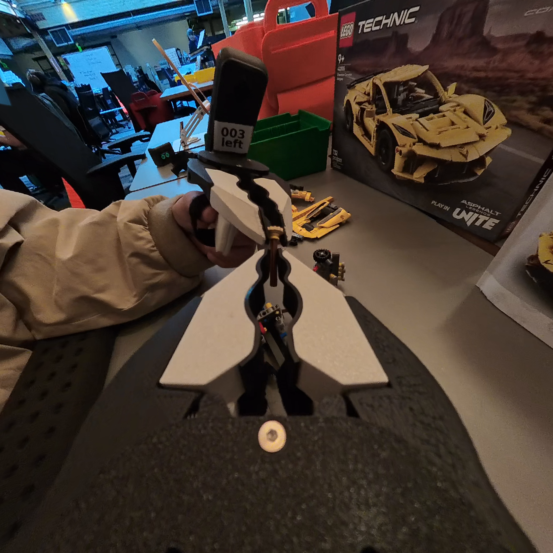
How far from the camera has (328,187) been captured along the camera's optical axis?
51.0 centimetres

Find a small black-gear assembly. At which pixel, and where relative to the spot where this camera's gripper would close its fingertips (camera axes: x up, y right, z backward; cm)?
[329, 266], offset (-0.4, 6.1, -11.4)

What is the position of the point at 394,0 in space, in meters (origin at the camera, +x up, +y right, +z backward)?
(0.375, 0.160, -0.315)

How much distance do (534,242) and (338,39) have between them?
46.6 cm

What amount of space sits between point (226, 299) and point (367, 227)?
0.35 m

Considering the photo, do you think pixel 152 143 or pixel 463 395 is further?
pixel 152 143

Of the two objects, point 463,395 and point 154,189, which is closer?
point 463,395

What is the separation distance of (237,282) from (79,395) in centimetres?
25.6

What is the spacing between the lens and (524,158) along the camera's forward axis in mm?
253

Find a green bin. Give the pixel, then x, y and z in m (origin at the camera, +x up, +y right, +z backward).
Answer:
(287, 143), at (0.288, 0.023, -0.503)

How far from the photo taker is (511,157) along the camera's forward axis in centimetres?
26.2

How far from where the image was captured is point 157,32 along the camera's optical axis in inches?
185.99

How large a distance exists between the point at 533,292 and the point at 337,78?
0.48 metres

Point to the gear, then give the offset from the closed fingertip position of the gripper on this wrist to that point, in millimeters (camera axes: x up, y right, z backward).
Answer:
(275,229), offset (14, 0, 6)

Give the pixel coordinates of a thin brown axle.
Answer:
[273, 270]

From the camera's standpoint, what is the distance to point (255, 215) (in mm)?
149

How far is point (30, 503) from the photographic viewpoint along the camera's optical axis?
0.18 metres

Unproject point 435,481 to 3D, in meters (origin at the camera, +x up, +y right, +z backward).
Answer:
(-0.038, 0.030, -0.043)

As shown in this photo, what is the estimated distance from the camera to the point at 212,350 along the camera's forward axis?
0.240 ft

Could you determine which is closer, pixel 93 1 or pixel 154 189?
pixel 154 189

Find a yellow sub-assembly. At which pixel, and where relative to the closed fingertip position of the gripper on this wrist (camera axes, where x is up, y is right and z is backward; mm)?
[320, 218], offset (92, 82, -276)

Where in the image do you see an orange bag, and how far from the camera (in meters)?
[299, 60], 0.592 meters

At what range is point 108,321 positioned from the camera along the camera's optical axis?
0.30 metres
